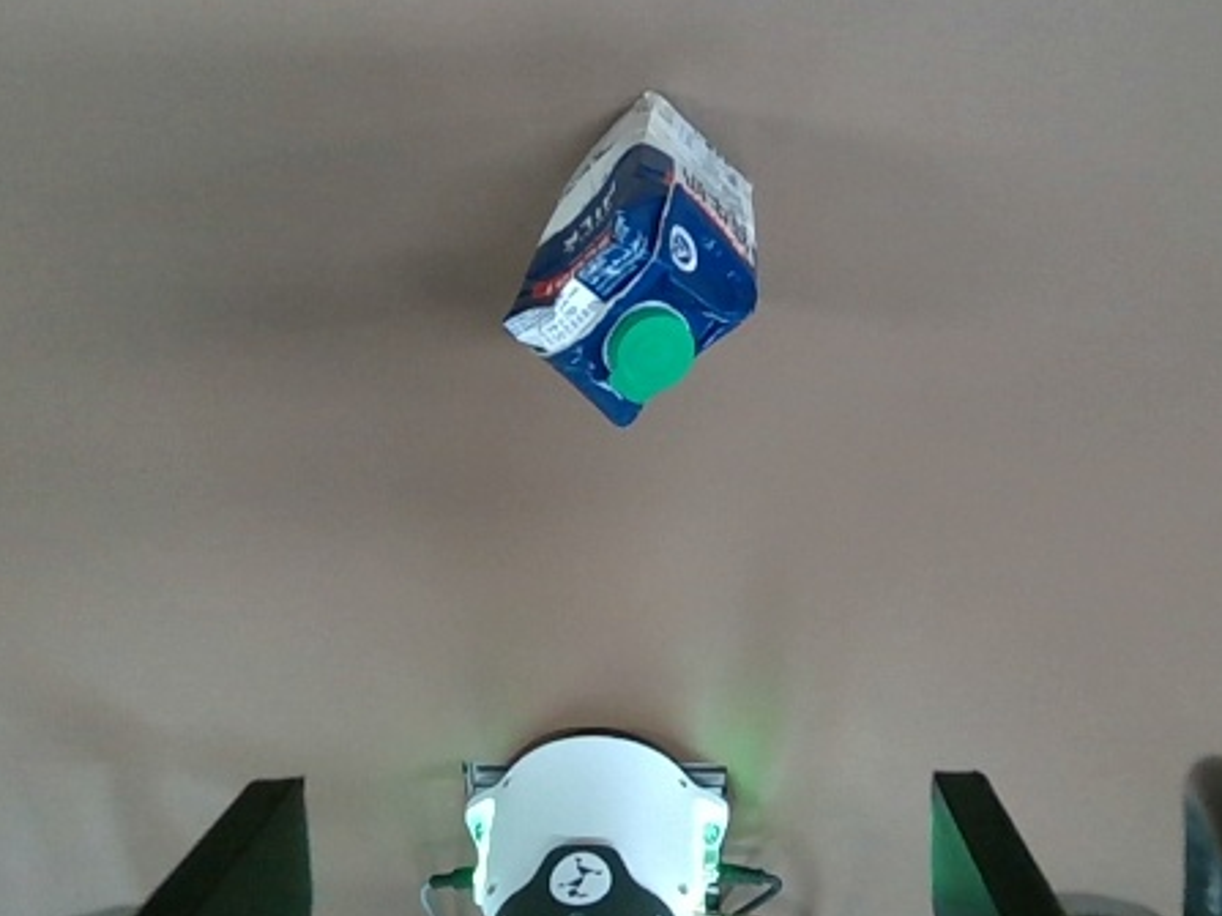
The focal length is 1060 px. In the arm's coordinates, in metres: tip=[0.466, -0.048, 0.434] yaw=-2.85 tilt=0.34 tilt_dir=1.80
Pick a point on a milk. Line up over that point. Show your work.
Milk: pixel (643, 266)
Spot straight below the gripper: (666, 277)
Error right in the picture ≈ -0.008 m
Error up in the picture ≈ 0.005 m
Picture right, in the arm's axes = (cos(yaw), sin(yaw)) = (cos(-2.85), sin(-2.85)) = (-0.958, -0.287)
Picture up, in the arm's axes = (-sin(yaw), cos(yaw)) = (0.287, -0.958)
Move = error right × picture right + error up × picture up = -0.008 × (-0.958, -0.287) + 0.005 × (0.287, -0.958) = (0.009, -0.002) m
New position = tip + move = (0.466, -0.048) + (0.009, -0.002) = (0.475, -0.050) m
Distance to move = √(0.009² + (-0.002)²) = 0.009 m
Already lined up (within 0.02 m)? 0.009 < 0.02, so yes
